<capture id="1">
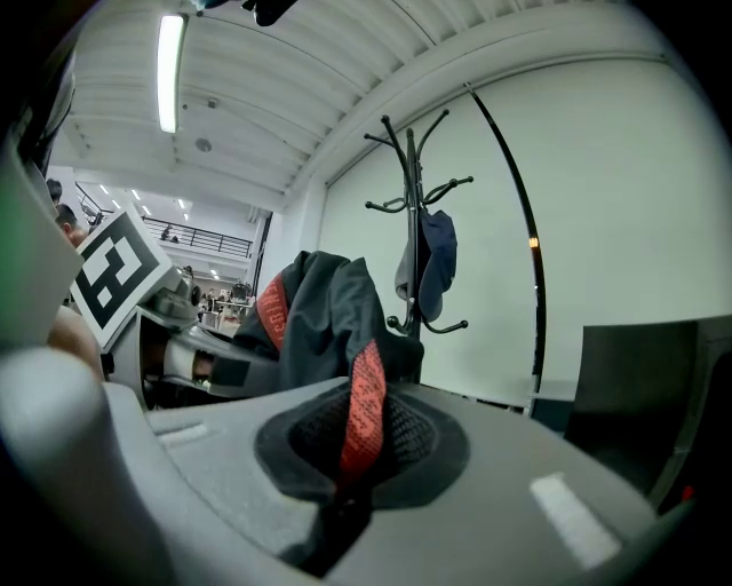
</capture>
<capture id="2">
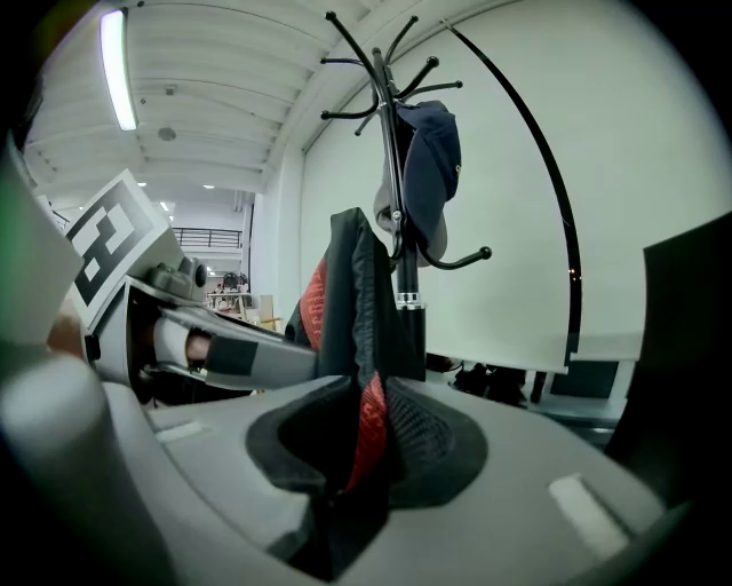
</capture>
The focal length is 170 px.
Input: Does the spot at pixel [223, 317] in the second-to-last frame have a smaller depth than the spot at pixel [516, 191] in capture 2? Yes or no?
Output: no
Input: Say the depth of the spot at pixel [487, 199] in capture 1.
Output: around 24.3 in
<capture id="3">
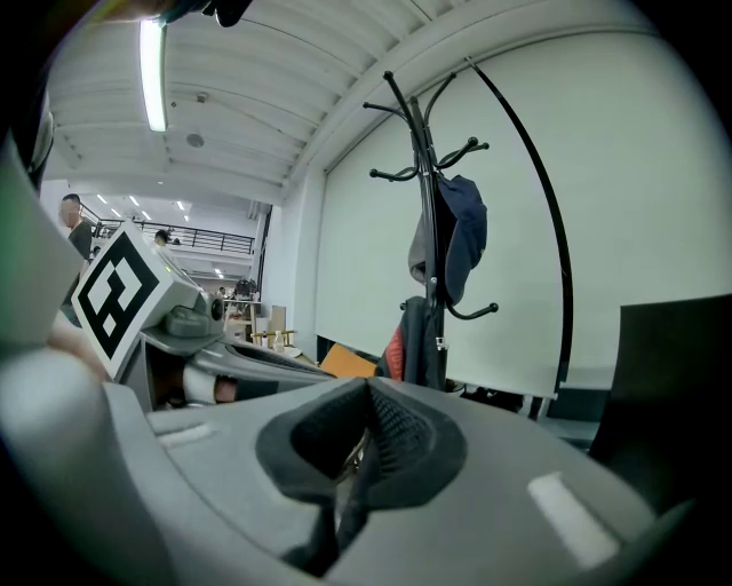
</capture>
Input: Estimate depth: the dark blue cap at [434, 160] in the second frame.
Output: around 6.7 in
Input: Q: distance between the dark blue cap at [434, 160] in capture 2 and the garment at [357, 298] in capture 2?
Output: around 7.6 in
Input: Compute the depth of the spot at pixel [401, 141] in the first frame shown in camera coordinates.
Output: around 42.4 in
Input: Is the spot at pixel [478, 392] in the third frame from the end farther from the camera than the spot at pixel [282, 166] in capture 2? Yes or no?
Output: no
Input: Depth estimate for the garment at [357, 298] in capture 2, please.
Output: around 4.6 in
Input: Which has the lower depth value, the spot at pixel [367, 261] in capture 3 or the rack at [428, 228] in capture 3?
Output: the rack at [428, 228] in capture 3
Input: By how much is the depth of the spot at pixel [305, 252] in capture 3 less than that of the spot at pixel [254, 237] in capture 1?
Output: 180.2 in
